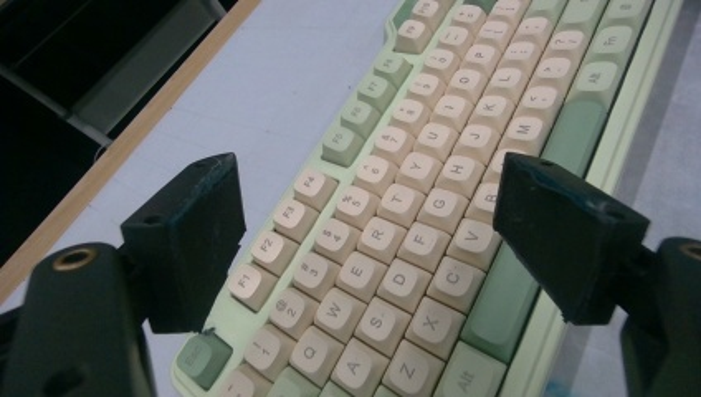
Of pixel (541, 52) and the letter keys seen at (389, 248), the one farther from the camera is pixel (541, 52).
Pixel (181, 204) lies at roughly 7.7 cm from the camera.
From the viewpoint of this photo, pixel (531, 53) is 18.0 cm away.
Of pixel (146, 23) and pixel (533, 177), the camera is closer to pixel (533, 177).
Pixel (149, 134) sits 35.5 cm from the camera.
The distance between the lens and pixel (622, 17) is 17.1 cm.
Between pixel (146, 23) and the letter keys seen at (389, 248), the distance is 168.1 cm.
